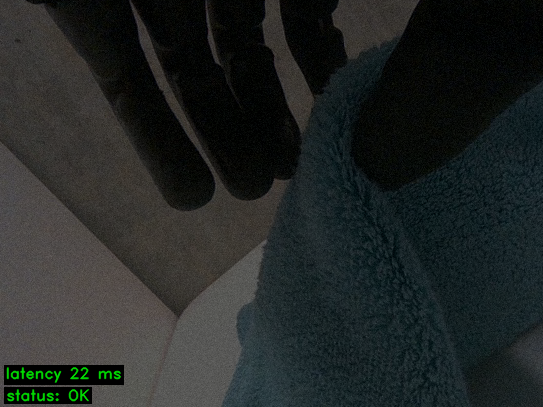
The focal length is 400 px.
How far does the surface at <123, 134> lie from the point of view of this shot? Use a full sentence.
The surface at <123, 134> lies at roughly 641 mm from the camera.
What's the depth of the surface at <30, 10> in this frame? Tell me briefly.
The depth at the surface at <30, 10> is 597 mm.
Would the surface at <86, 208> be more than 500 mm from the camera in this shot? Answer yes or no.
Yes
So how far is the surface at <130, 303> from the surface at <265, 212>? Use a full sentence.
The distance from the surface at <130, 303> to the surface at <265, 212> is 250 mm.
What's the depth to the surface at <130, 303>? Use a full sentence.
From the viewpoint of this photo, the surface at <130, 303> is 611 mm away.
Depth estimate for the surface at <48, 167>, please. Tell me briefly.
The surface at <48, 167> is at a depth of 643 mm.
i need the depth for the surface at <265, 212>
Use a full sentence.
The range from the camera to the surface at <265, 212> is 680 mm.
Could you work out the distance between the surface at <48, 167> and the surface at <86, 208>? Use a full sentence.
distance from the surface at <48, 167> to the surface at <86, 208> is roughly 83 mm
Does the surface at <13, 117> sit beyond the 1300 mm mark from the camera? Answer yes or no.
No
